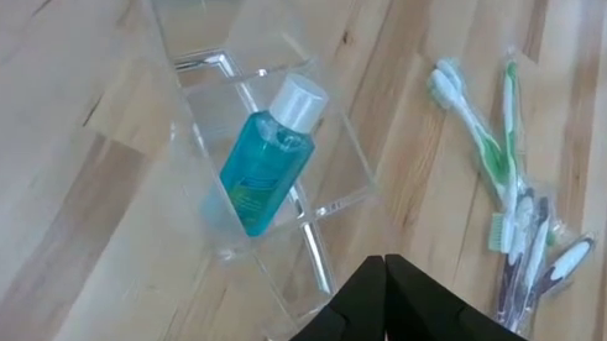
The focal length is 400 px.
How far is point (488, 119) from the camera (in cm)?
35.0
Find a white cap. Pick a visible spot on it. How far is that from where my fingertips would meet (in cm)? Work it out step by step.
Where the fingertips would meet: at (387, 273), depth: about 11.0 cm
White cap: at (299, 103), depth: about 18.0 cm
Forward = object depth - fingertip depth = 18.0 - 11.0 = 7.0 cm
Right of the fingertips: about -3.3 cm
Down from the fingertips: about -6.4 cm
Total distance = sqrt(forward^2 + right^2 + down^2) = sqrt(7.0^2 + (-3.3)^2 + (-6.4)^2) = 10.0 cm
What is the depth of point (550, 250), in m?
0.338
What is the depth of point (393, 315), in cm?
8.8
